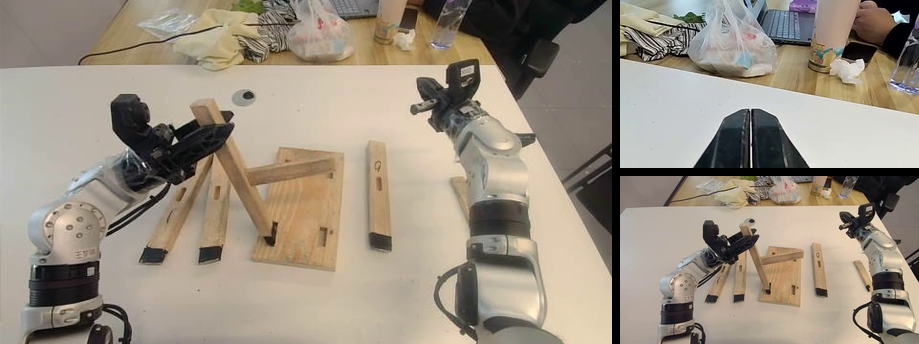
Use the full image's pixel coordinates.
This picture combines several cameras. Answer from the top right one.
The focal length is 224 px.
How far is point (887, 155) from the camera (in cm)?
29.5
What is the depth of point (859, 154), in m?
0.294
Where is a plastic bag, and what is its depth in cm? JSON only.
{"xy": [732, 40], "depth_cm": 45.6}
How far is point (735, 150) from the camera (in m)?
0.069
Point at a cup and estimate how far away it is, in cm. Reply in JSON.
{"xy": [835, 15], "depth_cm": 43.1}
